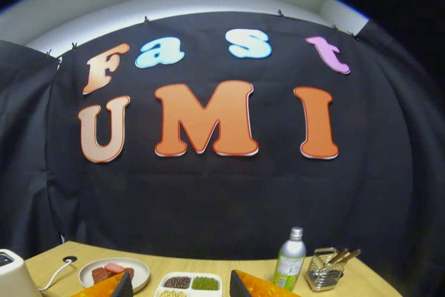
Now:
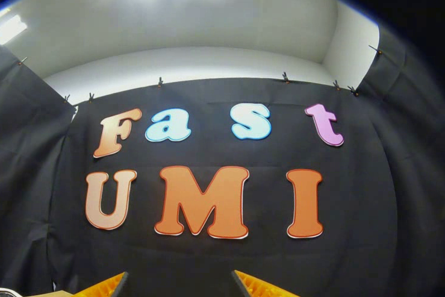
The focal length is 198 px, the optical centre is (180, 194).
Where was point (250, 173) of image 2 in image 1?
[254, 87]
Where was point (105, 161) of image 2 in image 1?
[95, 95]
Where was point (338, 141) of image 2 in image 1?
[345, 70]
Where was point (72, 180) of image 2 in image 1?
[64, 122]
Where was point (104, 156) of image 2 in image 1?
[94, 90]
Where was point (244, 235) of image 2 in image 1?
[254, 151]
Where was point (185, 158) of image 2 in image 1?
[180, 77]
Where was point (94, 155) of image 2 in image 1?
[83, 92]
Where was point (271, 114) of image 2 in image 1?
[270, 39]
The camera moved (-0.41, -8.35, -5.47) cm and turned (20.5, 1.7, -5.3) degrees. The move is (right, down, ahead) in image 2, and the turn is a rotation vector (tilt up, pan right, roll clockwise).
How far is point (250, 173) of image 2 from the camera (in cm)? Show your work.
Same point in image 1: (254, 87)
Lens distortion: too large to triangulate
Depth ≈ 78.9 cm
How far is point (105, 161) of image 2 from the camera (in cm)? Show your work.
Same point in image 1: (95, 95)
Lens distortion: too large to triangulate
Depth ≈ 104.3 cm
